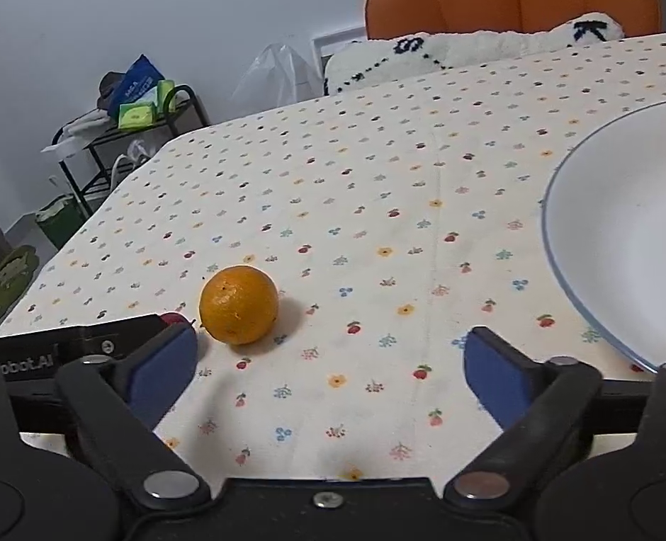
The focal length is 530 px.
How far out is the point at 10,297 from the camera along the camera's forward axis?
2.04m

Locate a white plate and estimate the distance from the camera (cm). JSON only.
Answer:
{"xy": [632, 235], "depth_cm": 21.8}

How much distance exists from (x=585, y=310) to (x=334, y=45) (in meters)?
1.66

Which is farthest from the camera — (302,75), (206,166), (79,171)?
(79,171)

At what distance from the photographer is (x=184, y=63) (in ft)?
5.92

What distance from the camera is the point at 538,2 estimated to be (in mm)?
664

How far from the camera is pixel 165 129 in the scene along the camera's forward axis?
1801mm

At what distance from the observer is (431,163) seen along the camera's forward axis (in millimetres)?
340

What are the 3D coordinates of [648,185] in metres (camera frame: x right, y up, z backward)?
(0.158, 0.038, -0.229)

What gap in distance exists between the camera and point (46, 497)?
5.2 cm

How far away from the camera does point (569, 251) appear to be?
0.19 meters

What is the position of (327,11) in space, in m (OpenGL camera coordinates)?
(-0.017, 0.846, -1.591)

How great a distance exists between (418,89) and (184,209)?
0.769ft

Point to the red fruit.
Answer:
(173, 320)

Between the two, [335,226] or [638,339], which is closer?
[638,339]

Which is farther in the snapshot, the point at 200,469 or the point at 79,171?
the point at 79,171

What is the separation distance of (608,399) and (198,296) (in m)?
0.26

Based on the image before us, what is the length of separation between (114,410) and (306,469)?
0.437ft

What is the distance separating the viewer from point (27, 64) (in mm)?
1906
